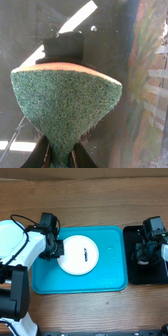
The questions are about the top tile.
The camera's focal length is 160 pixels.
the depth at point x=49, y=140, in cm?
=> 7.8 centimetres
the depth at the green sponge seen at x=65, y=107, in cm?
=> 7.8 centimetres
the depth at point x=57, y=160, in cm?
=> 8.0 centimetres
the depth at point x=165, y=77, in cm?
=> 13.5 centimetres
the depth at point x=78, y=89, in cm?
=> 7.8 centimetres
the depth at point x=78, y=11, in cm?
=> 11.6 centimetres
